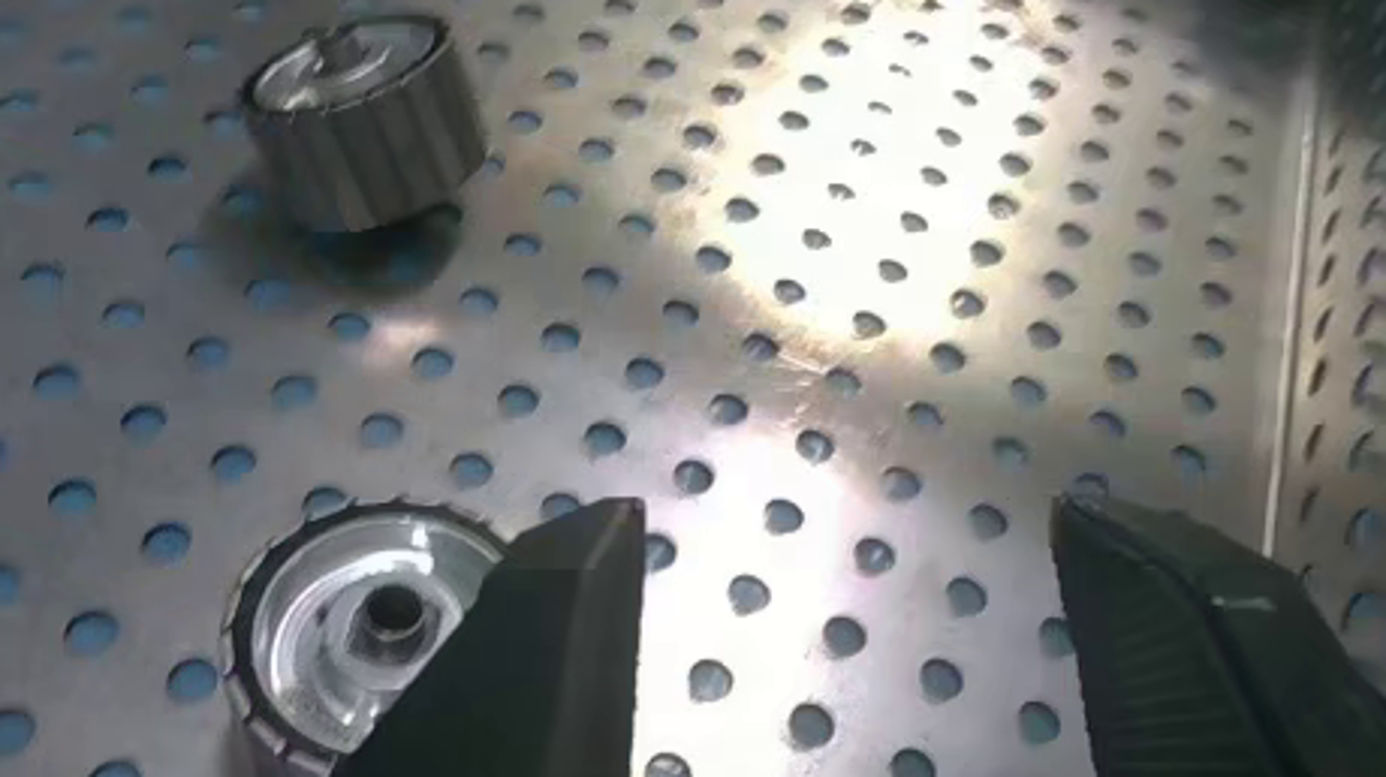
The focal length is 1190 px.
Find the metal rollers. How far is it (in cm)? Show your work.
Pixel: (366, 121)
Endpoints: (262, 157), (471, 91)
Apparent size = √((471 - 262)² + (157 - 91)²) = 219 px
True size ≈ 3.2 cm
Distance from the camera = focal length × true size / apparent size = 1190 × 3.2 / 219 = 17.4 cm
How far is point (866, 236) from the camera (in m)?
0.211
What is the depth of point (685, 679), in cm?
15.4
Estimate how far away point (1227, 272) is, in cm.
22.0
